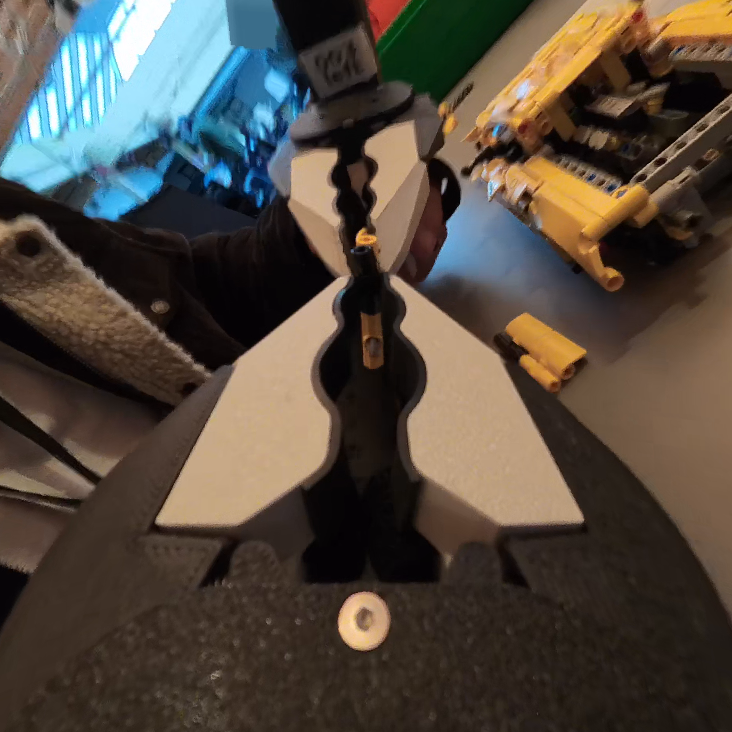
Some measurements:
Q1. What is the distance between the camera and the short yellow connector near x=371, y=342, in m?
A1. 0.152 meters

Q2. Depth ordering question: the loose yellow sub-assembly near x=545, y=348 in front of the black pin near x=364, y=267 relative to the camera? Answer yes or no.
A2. No

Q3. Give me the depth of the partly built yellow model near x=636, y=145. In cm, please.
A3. 17.9 centimeters

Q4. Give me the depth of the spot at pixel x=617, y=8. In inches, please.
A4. 7.3 inches

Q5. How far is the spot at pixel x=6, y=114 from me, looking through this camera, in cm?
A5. 422.7 centimeters

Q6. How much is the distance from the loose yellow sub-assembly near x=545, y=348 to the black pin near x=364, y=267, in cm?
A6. 10.6 centimeters

